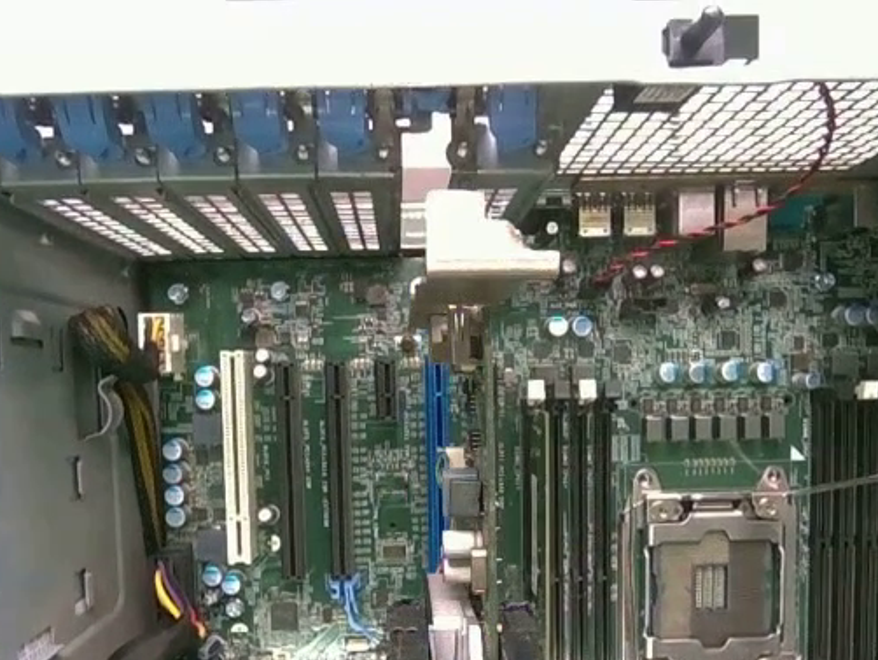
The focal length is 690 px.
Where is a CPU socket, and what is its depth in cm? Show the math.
Location: (709, 587)
Edges: (619, 585), (796, 583)
Size in the image = √((796 − 619)² + (585 − 583)²) = 177 px
True size ≈ 7.6 cm
Depth = focal length × true size ÷ size in the image = 690 × 7.6 ÷ 177 = 29.6 cm
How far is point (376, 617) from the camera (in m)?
0.288
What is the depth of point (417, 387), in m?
0.283
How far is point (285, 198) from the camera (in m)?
0.193
